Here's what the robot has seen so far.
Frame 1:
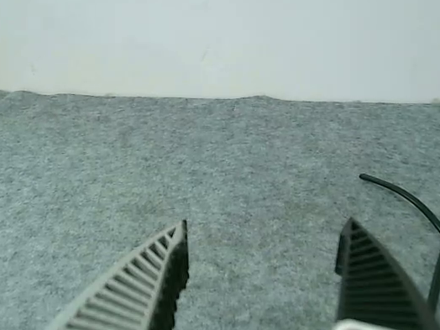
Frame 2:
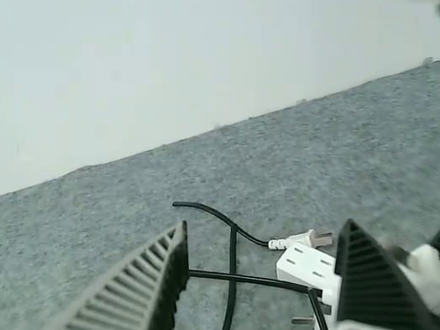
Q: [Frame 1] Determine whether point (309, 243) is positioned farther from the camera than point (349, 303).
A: yes
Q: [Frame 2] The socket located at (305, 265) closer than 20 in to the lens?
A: yes
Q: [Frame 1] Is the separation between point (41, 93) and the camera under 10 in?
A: no
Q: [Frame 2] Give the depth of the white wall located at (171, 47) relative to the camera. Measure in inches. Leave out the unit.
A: 16.9
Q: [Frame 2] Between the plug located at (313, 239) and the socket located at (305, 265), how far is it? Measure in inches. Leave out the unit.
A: 1.3
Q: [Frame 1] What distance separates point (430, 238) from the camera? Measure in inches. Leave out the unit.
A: 10.1
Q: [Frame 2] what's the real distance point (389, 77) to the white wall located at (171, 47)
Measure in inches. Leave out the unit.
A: 11.7
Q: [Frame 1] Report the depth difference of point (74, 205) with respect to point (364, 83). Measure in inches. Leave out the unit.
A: -2.5
